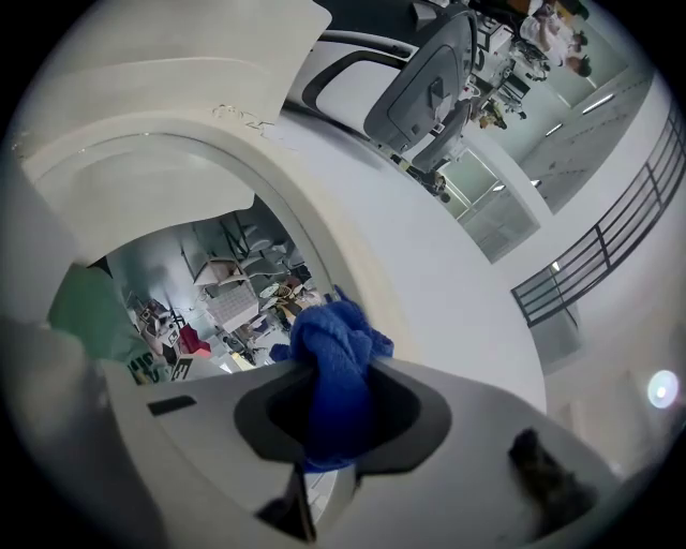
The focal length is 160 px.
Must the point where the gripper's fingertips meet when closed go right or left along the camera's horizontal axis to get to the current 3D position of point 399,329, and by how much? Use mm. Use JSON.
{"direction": "right", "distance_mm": 48}

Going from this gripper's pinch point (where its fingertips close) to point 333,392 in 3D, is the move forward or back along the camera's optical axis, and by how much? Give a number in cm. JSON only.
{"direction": "back", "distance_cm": 2.9}

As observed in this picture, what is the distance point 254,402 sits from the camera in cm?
4.9

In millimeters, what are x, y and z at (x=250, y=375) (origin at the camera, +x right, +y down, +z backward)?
(-47, 49, -65)

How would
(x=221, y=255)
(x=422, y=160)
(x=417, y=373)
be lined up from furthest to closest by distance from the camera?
(x=221, y=255)
(x=422, y=160)
(x=417, y=373)

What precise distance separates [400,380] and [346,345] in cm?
3.5

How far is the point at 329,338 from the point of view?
0.090m

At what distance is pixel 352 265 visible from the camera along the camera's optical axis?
13.6 cm

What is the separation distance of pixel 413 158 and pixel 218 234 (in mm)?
1938

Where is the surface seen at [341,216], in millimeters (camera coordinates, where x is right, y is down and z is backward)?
(-6, -65, -169)

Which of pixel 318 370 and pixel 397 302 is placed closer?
pixel 318 370

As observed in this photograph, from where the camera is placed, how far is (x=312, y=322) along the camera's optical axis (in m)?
0.094

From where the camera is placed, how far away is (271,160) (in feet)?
0.568

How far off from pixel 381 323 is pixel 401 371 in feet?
0.143

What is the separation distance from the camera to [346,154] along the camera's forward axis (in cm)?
57.6

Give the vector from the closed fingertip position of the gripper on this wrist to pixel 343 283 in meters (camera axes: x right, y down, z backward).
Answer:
(0.004, -0.046, -0.030)

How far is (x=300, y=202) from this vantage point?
0.546 feet

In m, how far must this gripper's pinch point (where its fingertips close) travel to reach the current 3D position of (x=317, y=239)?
0.105

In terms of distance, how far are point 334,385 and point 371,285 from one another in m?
0.079

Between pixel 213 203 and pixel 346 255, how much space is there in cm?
73.0

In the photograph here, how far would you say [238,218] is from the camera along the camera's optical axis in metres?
1.226

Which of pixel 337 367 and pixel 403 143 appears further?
pixel 403 143

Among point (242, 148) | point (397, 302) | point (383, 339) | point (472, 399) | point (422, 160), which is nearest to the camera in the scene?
point (472, 399)

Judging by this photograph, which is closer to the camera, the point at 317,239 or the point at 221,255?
the point at 317,239

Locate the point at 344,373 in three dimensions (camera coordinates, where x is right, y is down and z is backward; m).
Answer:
(-0.001, 0.054, -0.082)

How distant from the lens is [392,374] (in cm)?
7.3
